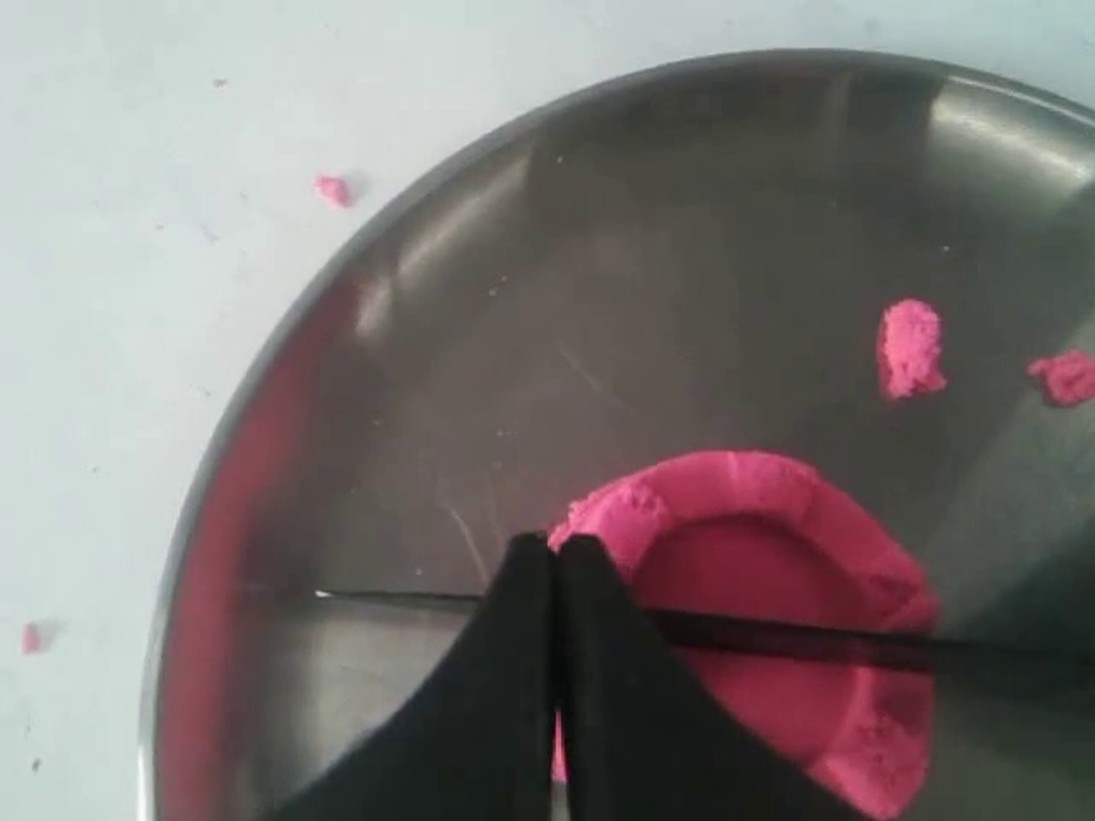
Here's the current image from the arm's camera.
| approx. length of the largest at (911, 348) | 2 centimeters |
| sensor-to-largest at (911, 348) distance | 19 centimeters |
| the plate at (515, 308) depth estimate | 19 centimeters |
